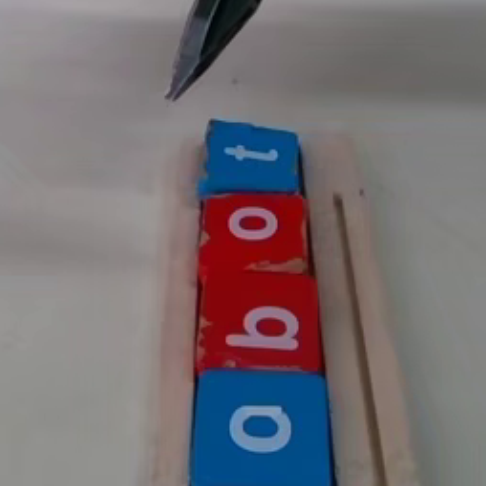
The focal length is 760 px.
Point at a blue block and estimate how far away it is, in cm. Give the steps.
Position in the image: (263, 421)
Opposite edges: (193, 433), (327, 431)
Apparent size = sqrt((327 - 193)^2 + (433 - 431)^2) = 134 px
Real size: about 3.1 cm
Depth = focal length * real size / apparent size = 760 * 3.1 / 134 = 17.6 cm
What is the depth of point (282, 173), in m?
0.237
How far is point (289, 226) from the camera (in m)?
0.220
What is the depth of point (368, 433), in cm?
17.5
